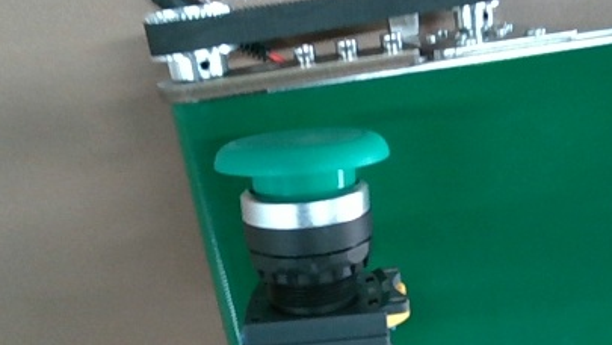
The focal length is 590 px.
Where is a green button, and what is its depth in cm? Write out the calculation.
Position in the image: (306, 164)
Endpoints: (215, 164), (370, 164)
Apparent size = 370 − 215 = 155 px
True size ≈ 3.4 cm
Depth = focal length × true size ÷ apparent size = 590 × 3.4 ÷ 155 = 12.9 cm
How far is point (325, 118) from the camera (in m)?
0.186
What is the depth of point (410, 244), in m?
0.203
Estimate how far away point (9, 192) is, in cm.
24.3
